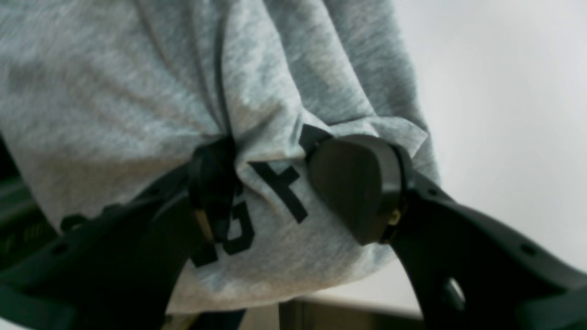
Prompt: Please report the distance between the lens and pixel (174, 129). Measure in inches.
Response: approx. 4.2 in

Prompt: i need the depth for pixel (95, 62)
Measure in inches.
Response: approx. 4.1 in

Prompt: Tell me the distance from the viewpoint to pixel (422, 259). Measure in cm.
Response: approx. 7.4 cm

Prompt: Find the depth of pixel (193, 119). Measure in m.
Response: approx. 0.106 m

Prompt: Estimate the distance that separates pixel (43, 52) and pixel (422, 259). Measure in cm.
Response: approx. 17.1 cm

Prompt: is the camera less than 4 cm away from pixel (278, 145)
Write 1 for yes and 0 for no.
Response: 0

